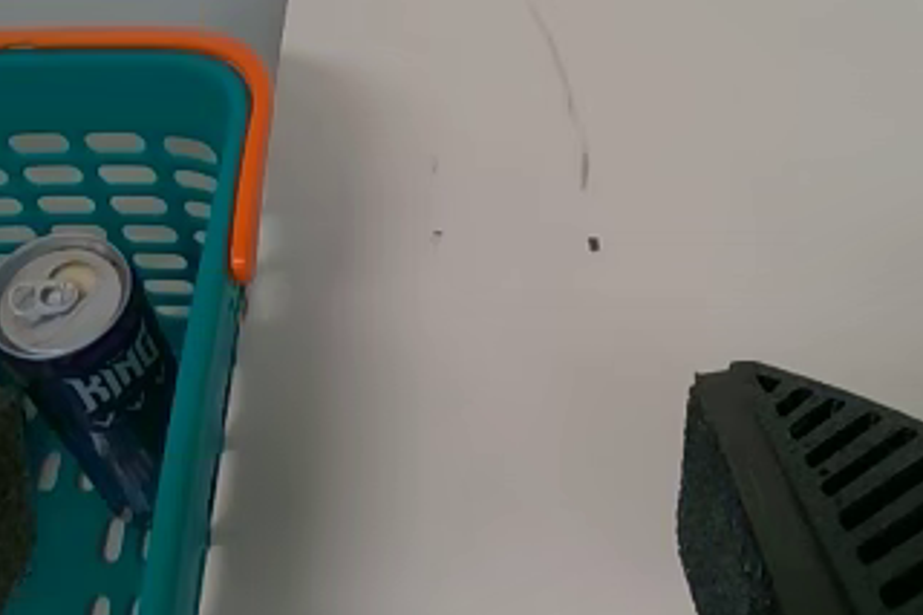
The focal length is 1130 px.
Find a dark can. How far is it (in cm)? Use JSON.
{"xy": [67, 316], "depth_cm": 40.0}
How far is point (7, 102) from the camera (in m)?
0.46
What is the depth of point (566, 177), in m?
0.43
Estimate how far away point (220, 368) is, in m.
0.35
